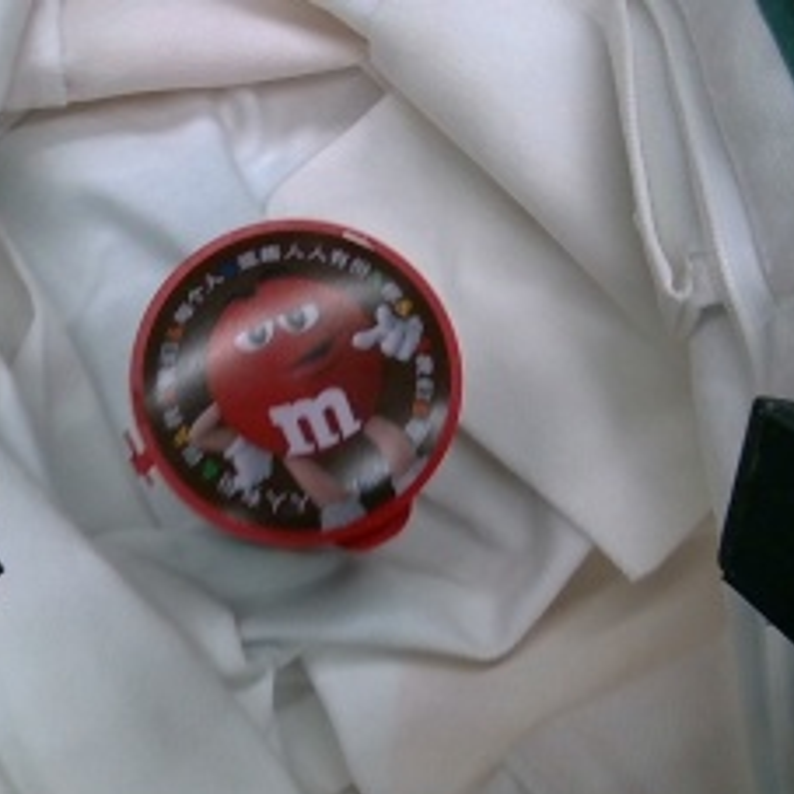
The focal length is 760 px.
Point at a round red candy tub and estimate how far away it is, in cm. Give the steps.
Pixel: (295, 383)
Endpoints: (130, 377), (459, 391)
Span in the image = sqrt((459 - 130)^2 + (391 - 377)^2) = 329 px
True span ≈ 6.3 cm
Depth = focal length * true span / span in the image = 760 * 6.3 / 329 = 14.6 cm
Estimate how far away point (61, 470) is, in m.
0.211
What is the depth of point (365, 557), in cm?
20.9
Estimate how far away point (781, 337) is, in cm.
14.5
